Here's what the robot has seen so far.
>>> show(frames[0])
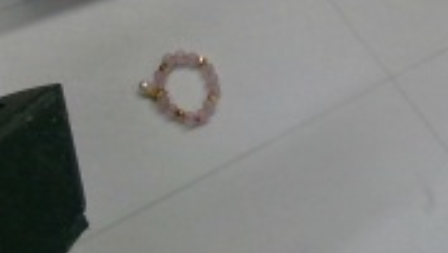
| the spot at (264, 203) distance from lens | 185 mm |
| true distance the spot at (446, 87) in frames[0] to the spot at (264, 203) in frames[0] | 90 mm |
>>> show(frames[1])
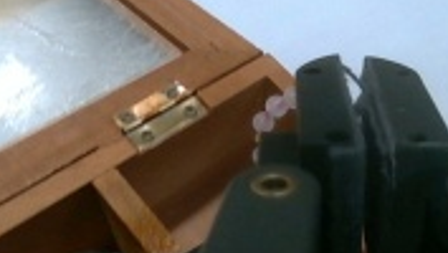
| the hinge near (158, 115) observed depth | 171 mm |
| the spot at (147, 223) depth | 150 mm |
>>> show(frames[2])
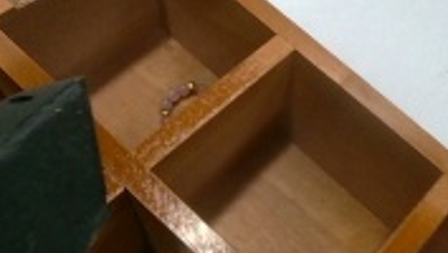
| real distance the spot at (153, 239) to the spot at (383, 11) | 146 mm |
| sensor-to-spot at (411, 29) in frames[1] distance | 267 mm |
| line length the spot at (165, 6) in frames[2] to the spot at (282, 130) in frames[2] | 63 mm |
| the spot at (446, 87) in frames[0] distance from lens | 211 mm |
